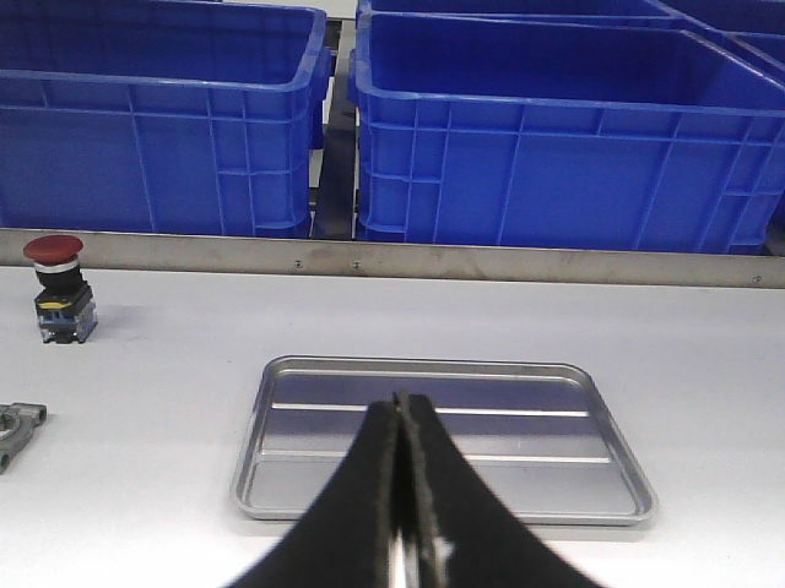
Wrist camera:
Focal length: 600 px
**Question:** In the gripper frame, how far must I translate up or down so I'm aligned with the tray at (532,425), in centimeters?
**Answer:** 16.1 down

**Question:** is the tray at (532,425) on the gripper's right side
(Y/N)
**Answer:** Y

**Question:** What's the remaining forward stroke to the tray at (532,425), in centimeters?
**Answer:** 24.6

